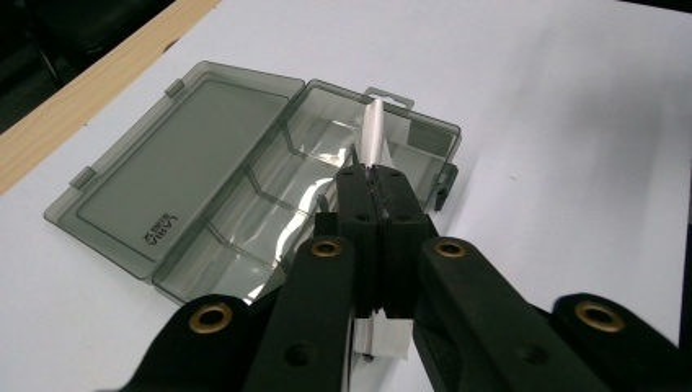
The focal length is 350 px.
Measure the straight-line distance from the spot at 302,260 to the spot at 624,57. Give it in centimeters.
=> Somewhere around 43.0cm.
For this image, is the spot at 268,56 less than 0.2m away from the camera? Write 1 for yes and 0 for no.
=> 0
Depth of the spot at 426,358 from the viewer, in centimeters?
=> Close to 7.7cm.
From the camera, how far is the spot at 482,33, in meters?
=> That's 0.380m.
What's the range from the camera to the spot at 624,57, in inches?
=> Estimated at 13.8in.
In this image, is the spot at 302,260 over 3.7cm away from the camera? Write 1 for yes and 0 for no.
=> 1
